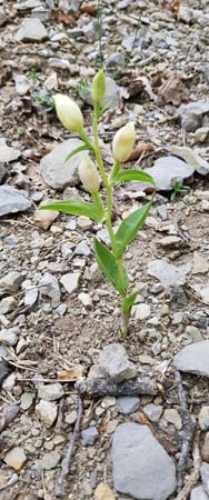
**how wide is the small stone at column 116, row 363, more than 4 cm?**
No

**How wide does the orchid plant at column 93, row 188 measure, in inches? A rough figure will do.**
3 in

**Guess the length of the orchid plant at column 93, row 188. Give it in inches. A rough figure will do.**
6 in

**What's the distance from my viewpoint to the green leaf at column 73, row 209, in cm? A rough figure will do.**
53 cm

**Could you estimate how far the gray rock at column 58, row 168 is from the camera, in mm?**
720 mm

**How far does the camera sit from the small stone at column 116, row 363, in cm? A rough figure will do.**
55 cm

